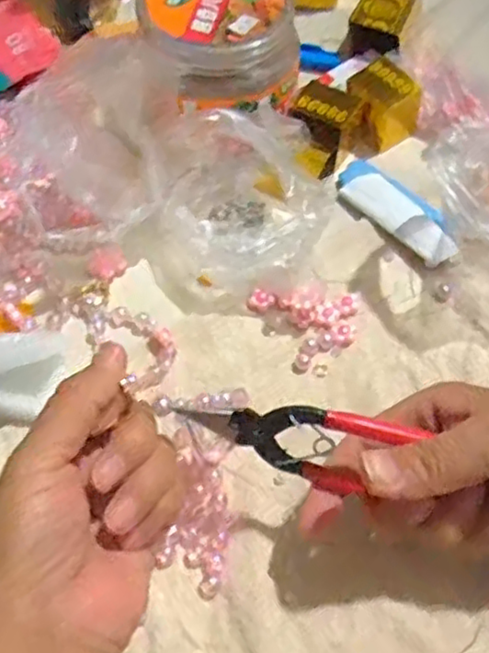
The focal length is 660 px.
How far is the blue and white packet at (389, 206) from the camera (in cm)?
44.8
